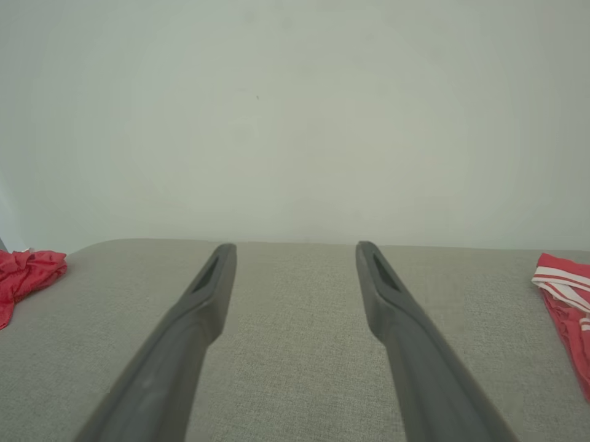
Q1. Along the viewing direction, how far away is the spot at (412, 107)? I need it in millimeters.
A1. 513mm

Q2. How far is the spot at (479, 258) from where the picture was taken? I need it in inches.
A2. 15.7in

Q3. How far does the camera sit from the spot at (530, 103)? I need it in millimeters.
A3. 457mm

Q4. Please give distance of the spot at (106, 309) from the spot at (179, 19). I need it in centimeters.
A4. 53.3cm

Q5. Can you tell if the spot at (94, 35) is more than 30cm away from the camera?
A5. yes

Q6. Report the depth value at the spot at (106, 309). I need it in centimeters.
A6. 38.6cm

